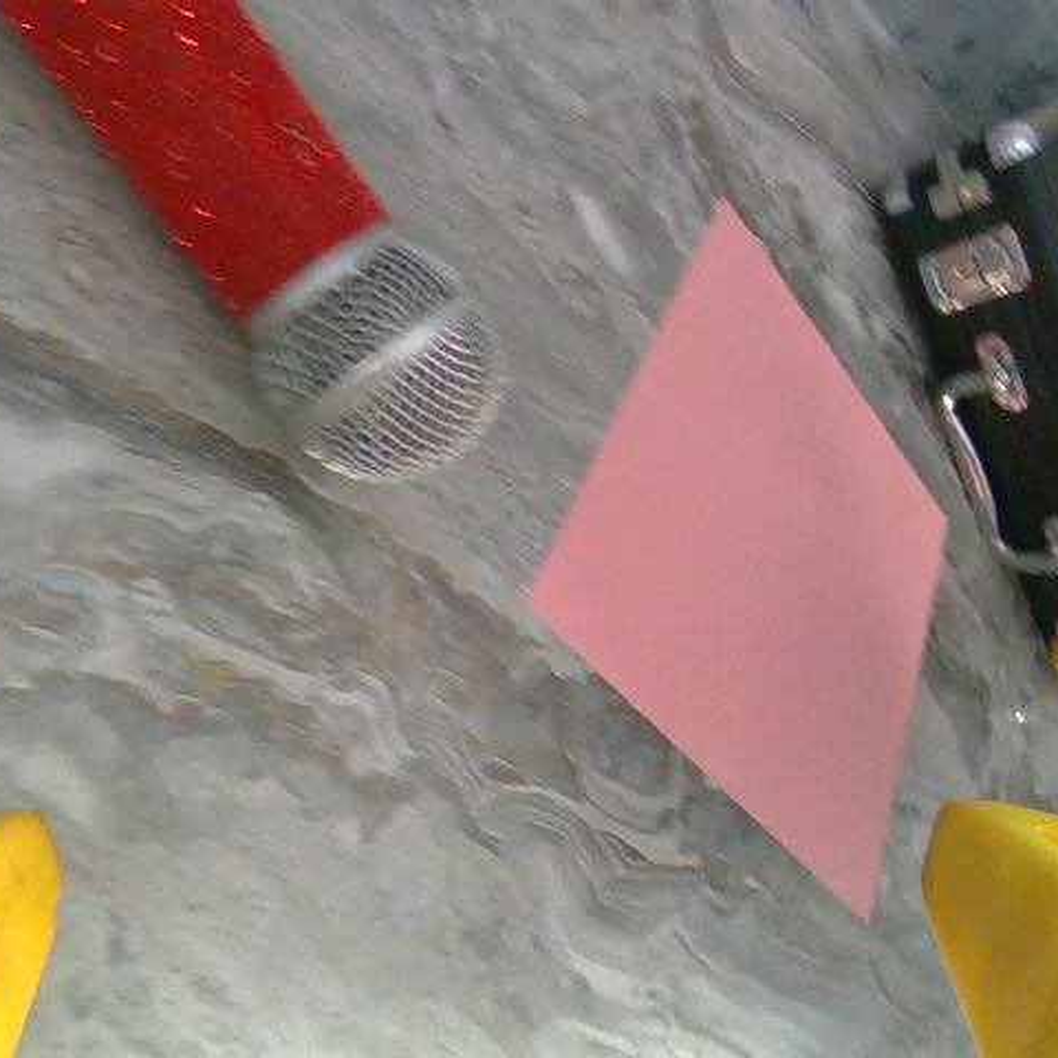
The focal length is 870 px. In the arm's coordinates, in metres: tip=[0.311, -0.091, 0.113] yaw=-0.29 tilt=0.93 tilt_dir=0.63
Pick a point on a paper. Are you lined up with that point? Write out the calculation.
Paper: pixel (739, 571)
Where the gripper would land, going straight down: (162, 808)
Offset right in the picture ≈ 0.193 m
Offset up in the picture ≈ 0.071 m
Picture right, in the arm's axes = (cos(yaw), sin(yaw)) = (cos(-0.29), sin(-0.29)) = (0.958, -0.286)
Picture up, in the arm's axes = (-sin(yaw), cos(yaw)) = (0.286, 0.958)
Move = offset right × picture right + offset up × picture up = 0.193 × (0.958, -0.286) + 0.071 × (0.286, 0.958) = (0.205, 0.013) m
Goal = tip + move = (0.311, -0.091) + (0.205, 0.013) = (0.516, -0.078) m
Distance to move = √(0.205² + 0.013²) = 0.205 m
Lined up (within 0.02 m)? 0.205 ≥ 0.02, so no
